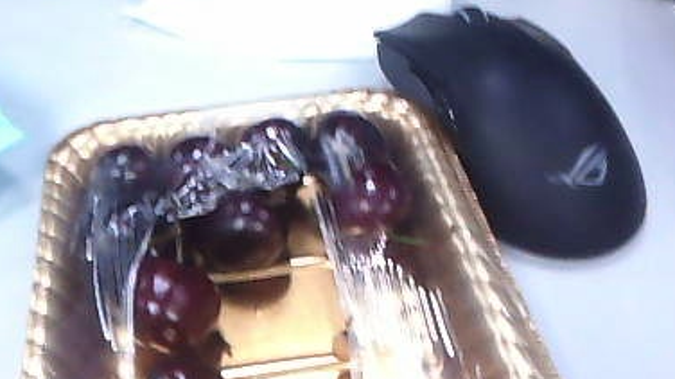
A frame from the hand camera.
Give me a length estimate for the black mouse. Tell me briefly. Answer: It comes to about 101 millimeters.
From this photo, how wide is the black mouse? Tell me briefly. Answer: It's about 53 millimeters across.
